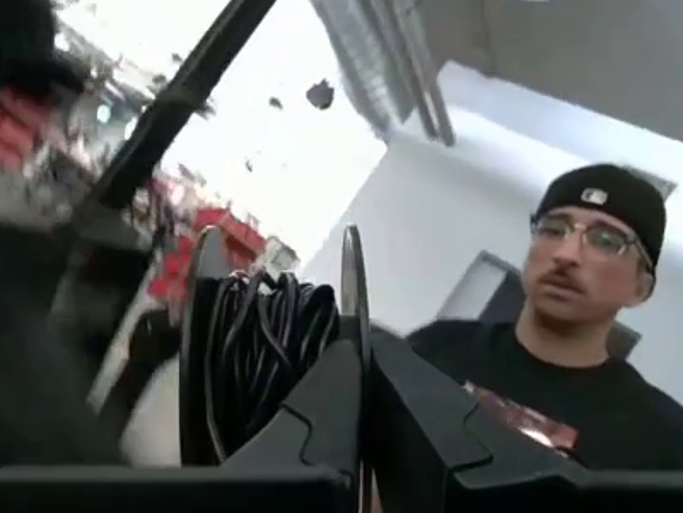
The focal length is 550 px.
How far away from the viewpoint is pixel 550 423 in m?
0.695

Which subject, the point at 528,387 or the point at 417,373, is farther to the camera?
the point at 528,387

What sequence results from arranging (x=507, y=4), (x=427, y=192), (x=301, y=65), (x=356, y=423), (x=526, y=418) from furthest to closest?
(x=301, y=65) → (x=427, y=192) → (x=507, y=4) → (x=526, y=418) → (x=356, y=423)

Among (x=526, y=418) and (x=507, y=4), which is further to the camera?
(x=507, y=4)

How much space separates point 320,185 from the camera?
4.194 m

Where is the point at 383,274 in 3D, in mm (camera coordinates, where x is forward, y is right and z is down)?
(3611, 264, 116)

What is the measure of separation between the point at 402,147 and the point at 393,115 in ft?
0.885

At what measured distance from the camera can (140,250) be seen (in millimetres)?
192

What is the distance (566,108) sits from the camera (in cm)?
351.6

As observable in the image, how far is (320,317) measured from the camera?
11.7cm

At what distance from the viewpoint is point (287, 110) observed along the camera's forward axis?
436.8 centimetres

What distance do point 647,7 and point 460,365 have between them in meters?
2.573

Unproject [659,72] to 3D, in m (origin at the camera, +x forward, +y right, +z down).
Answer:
(2.889, 1.604, -0.928)

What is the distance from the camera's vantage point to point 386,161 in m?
3.833

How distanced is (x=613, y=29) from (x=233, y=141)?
2.801 metres

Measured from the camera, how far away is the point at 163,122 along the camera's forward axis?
1.899ft

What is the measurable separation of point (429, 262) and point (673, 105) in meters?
1.549

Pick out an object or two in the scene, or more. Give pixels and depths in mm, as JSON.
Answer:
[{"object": "small round black reel", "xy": [260, 351], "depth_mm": 114}]
